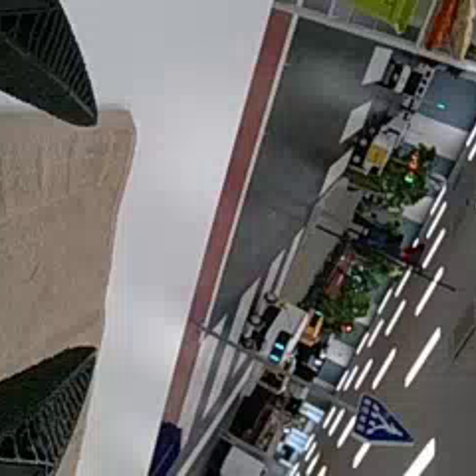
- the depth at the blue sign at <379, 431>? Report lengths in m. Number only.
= 3.38
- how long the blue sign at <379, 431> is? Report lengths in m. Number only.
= 0.47
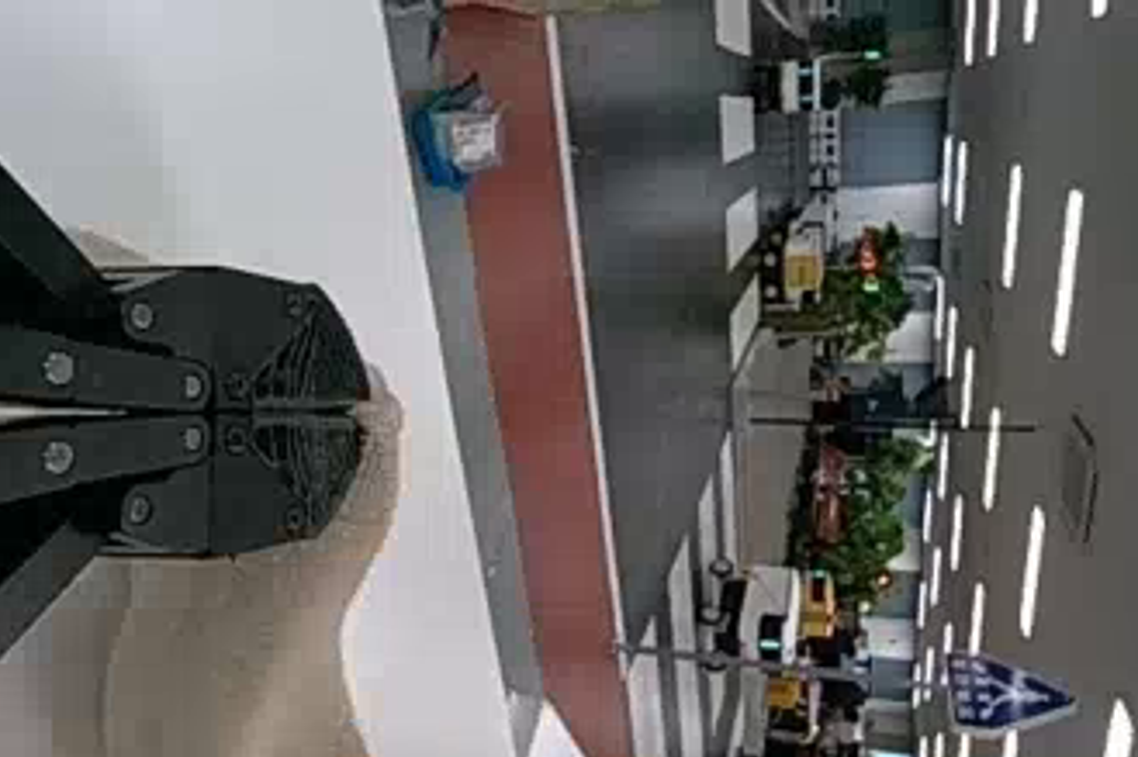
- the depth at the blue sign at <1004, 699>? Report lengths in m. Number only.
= 3.05
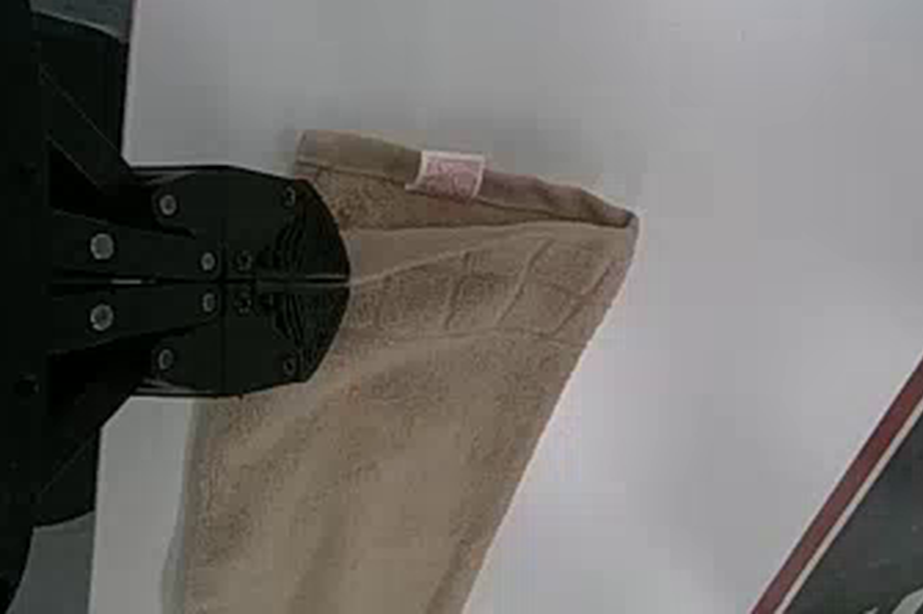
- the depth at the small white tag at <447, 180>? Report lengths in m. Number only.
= 0.24
